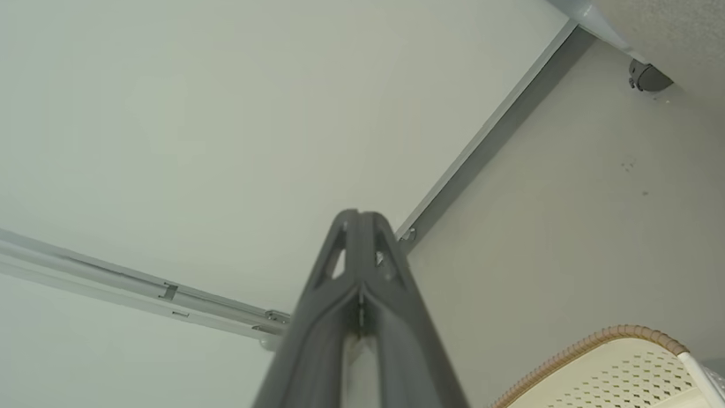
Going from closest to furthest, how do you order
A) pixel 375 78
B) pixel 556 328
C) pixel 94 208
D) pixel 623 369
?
pixel 623 369
pixel 556 328
pixel 375 78
pixel 94 208

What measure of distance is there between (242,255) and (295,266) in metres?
0.13

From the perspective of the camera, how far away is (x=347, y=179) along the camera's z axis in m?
0.90

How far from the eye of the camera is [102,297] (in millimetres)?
910

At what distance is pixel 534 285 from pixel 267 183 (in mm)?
536

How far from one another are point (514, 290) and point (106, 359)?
773 mm

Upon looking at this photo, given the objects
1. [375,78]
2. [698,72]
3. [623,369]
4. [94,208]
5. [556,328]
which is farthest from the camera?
[94,208]

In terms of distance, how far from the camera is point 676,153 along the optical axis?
22.31 inches

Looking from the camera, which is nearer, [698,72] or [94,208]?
[698,72]

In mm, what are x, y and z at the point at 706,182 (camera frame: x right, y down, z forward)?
(411, -25, 524)

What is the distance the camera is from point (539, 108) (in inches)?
32.75

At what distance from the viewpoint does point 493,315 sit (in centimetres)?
76.2

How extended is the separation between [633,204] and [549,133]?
0.23m

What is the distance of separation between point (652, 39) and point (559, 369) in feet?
1.04

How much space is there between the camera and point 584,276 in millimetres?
630

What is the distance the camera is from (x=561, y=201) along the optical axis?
0.71m

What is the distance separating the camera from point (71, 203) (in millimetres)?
887

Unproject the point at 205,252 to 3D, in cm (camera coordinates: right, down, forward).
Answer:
(-36.6, 11.3, 100.3)

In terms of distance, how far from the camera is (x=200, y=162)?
85.1cm

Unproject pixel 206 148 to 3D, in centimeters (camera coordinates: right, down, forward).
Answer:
(-30.4, -10.9, 83.1)

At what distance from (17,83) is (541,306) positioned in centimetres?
95.6

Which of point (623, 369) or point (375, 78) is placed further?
point (375, 78)

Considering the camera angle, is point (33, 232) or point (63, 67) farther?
point (33, 232)
